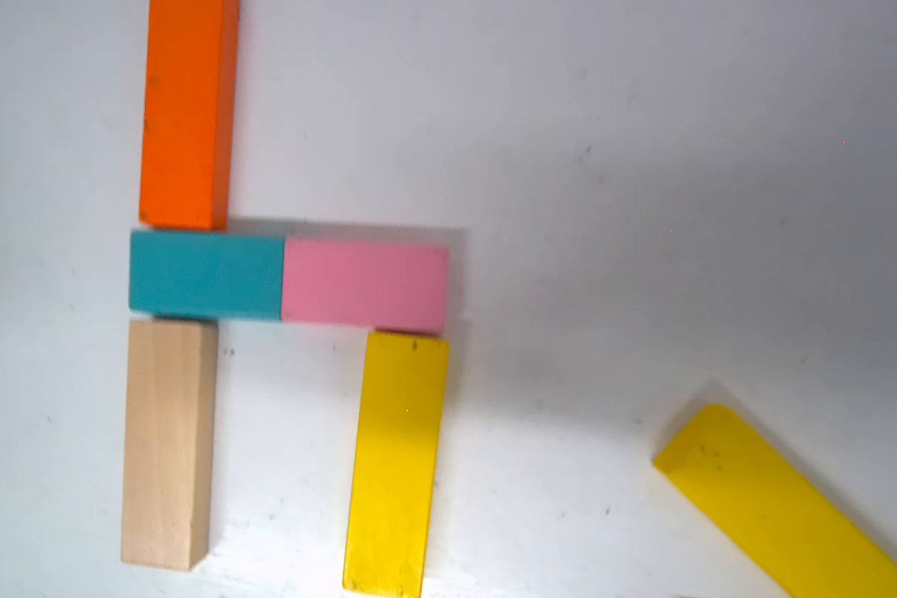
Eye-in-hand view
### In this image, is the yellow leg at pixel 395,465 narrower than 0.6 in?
no

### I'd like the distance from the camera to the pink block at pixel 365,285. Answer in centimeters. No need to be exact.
18 cm

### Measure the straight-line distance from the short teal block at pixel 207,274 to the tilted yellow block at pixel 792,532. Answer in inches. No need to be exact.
8 in

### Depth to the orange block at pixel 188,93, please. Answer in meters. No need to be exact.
0.18 m

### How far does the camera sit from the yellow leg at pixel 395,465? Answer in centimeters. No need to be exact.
18 cm

